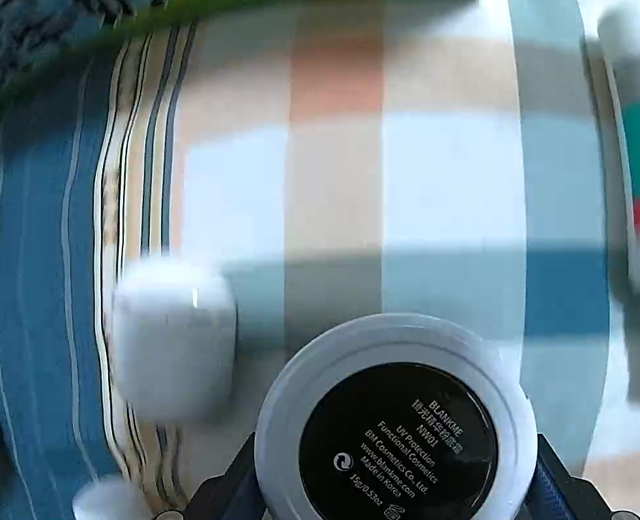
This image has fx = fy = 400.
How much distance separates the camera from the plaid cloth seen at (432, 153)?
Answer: Roughly 11.9 centimeters from the viewpoint.
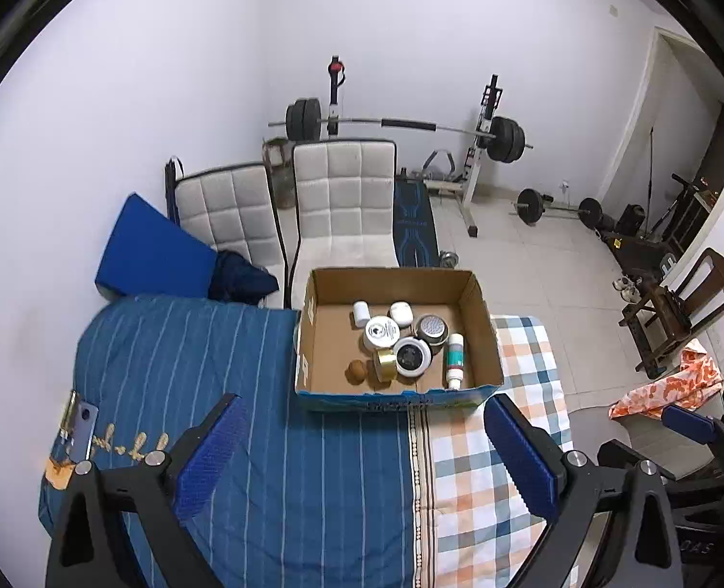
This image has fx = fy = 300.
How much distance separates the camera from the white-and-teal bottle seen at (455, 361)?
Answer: Roughly 52.7 centimeters from the viewpoint.
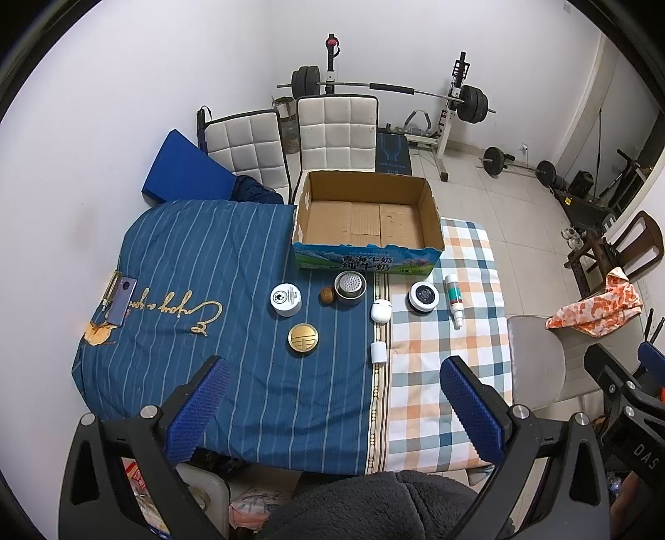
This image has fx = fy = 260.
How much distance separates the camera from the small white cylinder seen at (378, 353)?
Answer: Roughly 50.2 centimeters from the viewpoint.
